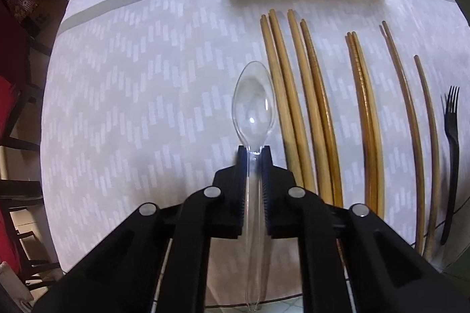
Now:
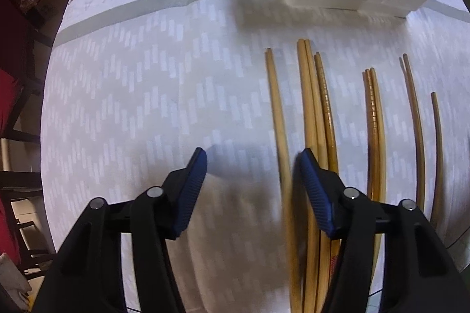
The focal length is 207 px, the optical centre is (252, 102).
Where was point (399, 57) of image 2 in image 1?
[379, 24]
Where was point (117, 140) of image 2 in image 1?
[121, 106]
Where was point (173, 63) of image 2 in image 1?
[174, 33]
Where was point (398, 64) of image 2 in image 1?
[379, 30]
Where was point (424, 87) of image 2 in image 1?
[407, 51]
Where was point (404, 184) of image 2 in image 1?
[399, 138]
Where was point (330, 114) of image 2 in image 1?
[318, 69]
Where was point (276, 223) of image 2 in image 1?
hidden
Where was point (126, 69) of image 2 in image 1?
[131, 42]
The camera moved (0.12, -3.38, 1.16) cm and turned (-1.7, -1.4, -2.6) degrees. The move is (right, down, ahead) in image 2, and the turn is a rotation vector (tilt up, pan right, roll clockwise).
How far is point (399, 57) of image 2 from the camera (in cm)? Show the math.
In image 1: (379, 24)
Lens distortion: too large to triangulate
Depth by eye ≈ 14.3 cm
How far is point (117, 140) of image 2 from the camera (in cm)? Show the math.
In image 1: (121, 106)
Lens distortion: too large to triangulate
Depth by eye ≈ 12.7 cm
